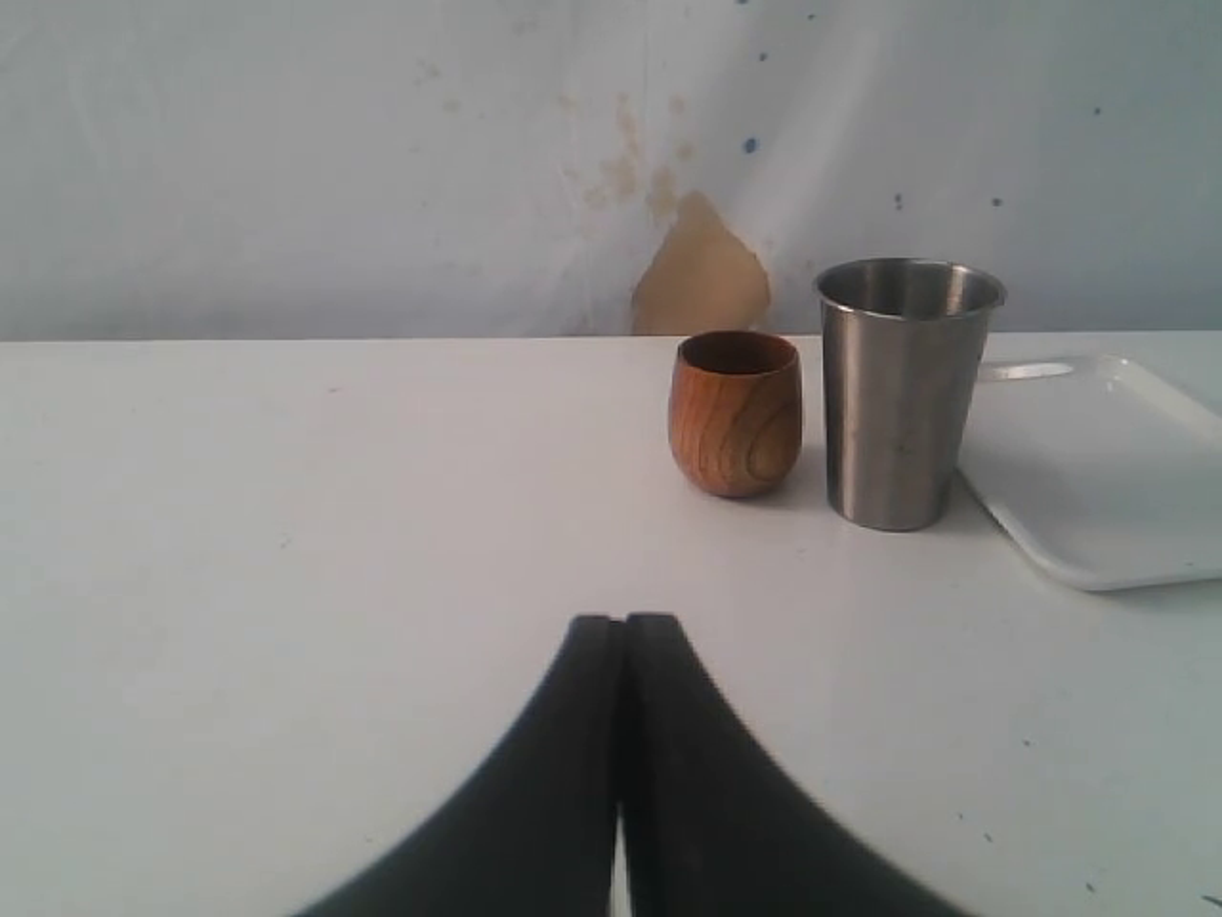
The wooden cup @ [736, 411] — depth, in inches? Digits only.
18.6
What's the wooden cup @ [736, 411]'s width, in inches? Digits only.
2.7
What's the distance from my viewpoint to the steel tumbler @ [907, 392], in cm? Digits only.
43.2
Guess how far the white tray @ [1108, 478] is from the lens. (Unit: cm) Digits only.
50.8
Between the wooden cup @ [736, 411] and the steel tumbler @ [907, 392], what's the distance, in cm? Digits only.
8.4
